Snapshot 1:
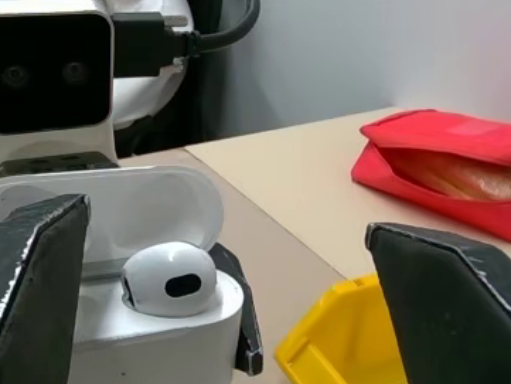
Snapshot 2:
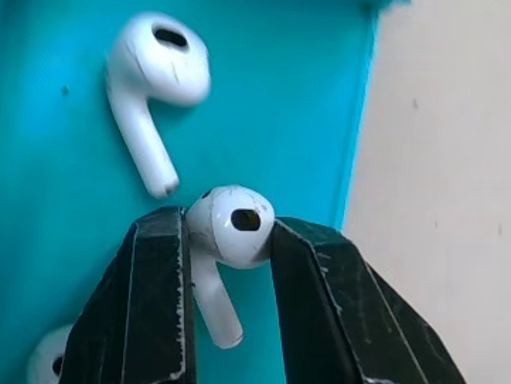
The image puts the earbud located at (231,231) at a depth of 9.4 centimetres.
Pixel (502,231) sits 14.2 centimetres from the camera.
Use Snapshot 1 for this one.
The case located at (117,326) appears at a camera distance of 11.3 centimetres.
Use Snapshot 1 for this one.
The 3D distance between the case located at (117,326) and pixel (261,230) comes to 48.6 centimetres.
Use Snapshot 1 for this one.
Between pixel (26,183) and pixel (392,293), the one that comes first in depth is pixel (392,293).
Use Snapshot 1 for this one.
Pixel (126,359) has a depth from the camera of 11.3 centimetres.
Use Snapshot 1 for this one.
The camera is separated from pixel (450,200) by 64.4 centimetres.
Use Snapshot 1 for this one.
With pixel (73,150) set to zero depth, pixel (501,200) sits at 45.2 centimetres.
